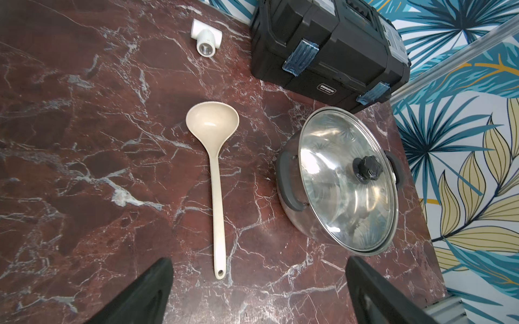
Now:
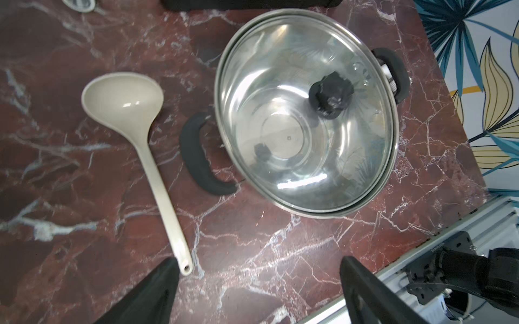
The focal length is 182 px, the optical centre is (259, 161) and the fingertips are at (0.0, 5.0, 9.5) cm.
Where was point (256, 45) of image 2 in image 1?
[323, 122]
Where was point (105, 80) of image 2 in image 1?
[212, 103]
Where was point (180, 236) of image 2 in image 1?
[222, 241]
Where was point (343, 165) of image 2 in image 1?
[354, 221]
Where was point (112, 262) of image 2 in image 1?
[163, 245]
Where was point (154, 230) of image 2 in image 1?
[204, 228]
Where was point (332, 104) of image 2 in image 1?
[370, 174]
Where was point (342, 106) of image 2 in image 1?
[375, 178]
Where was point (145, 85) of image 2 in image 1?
[233, 116]
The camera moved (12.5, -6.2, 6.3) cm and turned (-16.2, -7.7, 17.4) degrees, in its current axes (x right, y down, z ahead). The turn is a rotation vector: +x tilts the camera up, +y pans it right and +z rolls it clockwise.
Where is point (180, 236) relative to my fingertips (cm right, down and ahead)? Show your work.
Match in image 1: (222, 241)
Lens distortion: small
Corrected for the turn = (222, 241) rotated by (16.2, 7.7, -17.4) degrees = (264, 188)
Disparity in x = 264 − 180 = 84 px
Pixels from centre = 264 − 259 = 5 px
Depth = (focal length × move right − pixels from centre × move ahead) ÷ disparity = (182 × 12.5 − 5 × 6.3) ÷ 84 = (2275 − 31.5) ÷ 84 = 2243.5 ÷ 84 = 26.7 cm
Right of the camera ≈ -11.6 cm
Down from the camera ≈ 10.4 cm
Offset = (right, down, depth) − fingertips = (-11.6, 10.4, 26.7) − (0.0, 5.0, 9.5) = (-11.6, 5.4, 17.2) cm
Between the fingers? no
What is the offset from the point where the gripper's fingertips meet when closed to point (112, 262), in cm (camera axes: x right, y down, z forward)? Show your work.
Match in image 1: (163, 245)
Lens distortion: small
Corrected for the turn = (163, 245) rotated by (16.2, 7.7, -17.4) degrees = (217, 204)
Disparity in x = 217 − 112 = 105 px
Pixels from centre = 217 − 259 = -42 px
Depth = (focal length × move right − pixels from centre × move ahead) ÷ disparity = (182 × 12.5 − (-42) × 6.3) ÷ 105 = (2275 − (-264.6)) ÷ 105 = 2539.6 ÷ 105 = 24.2 cm
Right of the camera ≈ -19.6 cm
Down from the camera ≈ 12.7 cm
Offset = (right, down, depth) − fingertips = (-19.6, 12.7, 24.2) − (0.0, 5.0, 9.5) = (-19.6, 7.7, 14.7) cm
Between the fingers? no
